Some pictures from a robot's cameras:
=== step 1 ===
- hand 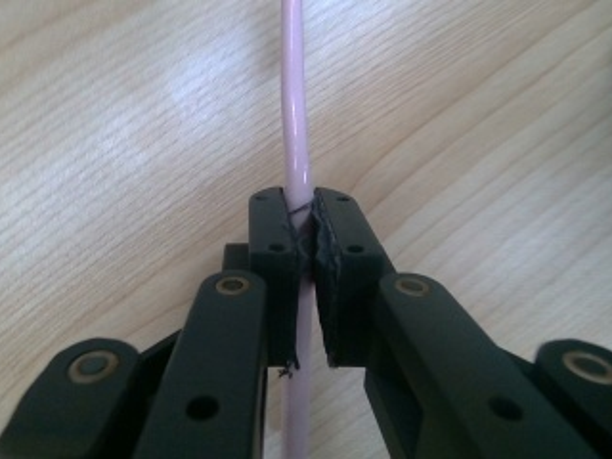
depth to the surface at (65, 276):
0.132 meters
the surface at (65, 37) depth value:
0.125 meters
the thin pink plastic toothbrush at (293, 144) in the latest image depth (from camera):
0.110 meters
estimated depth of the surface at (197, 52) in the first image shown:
0.133 meters
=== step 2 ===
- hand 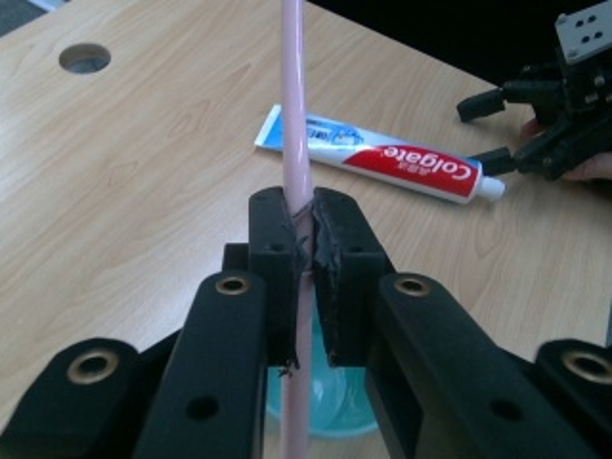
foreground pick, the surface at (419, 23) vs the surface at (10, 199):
the surface at (10, 199)
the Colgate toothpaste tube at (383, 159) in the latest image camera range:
0.354 meters
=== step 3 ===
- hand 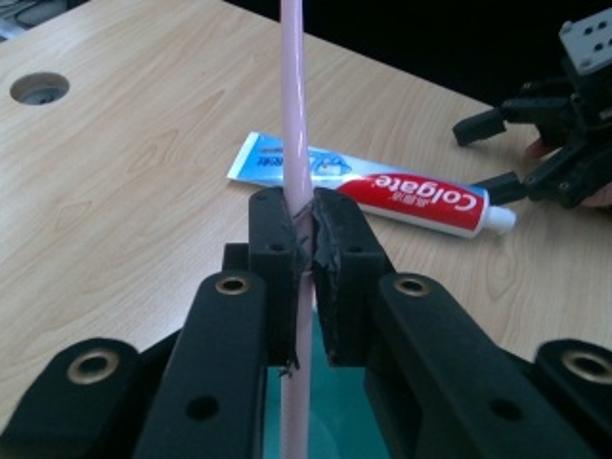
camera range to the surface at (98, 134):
0.330 meters
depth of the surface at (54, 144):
0.316 meters
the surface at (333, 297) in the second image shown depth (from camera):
0.087 meters
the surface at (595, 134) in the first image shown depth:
0.161 meters
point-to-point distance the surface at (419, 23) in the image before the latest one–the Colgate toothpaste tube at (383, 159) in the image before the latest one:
0.305 meters
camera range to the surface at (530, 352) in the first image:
0.166 meters
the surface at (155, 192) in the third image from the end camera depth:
0.135 meters
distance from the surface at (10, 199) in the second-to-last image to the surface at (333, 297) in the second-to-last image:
0.315 meters
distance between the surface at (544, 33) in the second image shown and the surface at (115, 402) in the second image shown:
0.634 meters
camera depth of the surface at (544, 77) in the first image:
0.155 meters
